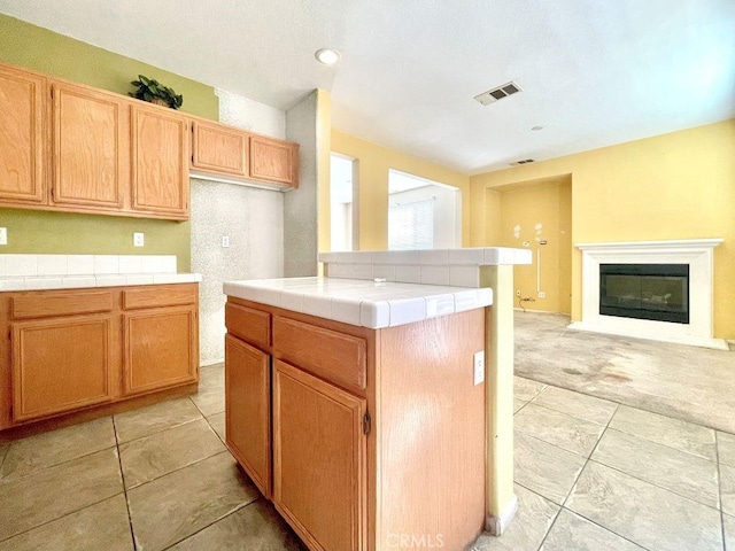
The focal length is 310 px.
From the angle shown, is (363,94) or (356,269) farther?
(363,94)

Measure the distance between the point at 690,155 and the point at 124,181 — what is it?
6.23m

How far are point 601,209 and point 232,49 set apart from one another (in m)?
5.14

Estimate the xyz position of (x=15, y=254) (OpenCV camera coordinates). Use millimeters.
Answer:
(-2342, -141, 2078)

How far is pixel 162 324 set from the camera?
7.32 feet

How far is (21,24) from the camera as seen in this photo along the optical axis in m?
2.09

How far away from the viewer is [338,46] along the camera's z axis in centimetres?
238

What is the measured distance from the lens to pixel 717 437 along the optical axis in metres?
1.77

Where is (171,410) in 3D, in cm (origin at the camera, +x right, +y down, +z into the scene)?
(-136, 93, 216)

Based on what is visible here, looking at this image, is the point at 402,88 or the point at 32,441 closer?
the point at 32,441

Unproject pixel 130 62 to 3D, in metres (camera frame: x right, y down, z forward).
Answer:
(-1.88, -1.69, 2.48)

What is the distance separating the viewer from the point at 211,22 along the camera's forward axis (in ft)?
6.91

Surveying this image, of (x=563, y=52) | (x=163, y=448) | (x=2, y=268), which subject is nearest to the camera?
(x=163, y=448)

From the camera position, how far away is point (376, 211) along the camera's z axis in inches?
180

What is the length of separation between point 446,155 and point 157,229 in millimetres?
4209

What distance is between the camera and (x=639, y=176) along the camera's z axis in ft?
14.4

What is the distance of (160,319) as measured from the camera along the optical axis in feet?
7.30

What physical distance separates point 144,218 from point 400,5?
245cm

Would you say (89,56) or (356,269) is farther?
(89,56)

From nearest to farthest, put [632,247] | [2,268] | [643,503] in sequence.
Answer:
[643,503] < [2,268] < [632,247]

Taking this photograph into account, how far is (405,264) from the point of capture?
1457 mm

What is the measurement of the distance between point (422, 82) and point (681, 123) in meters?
3.51

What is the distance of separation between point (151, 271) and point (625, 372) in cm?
422
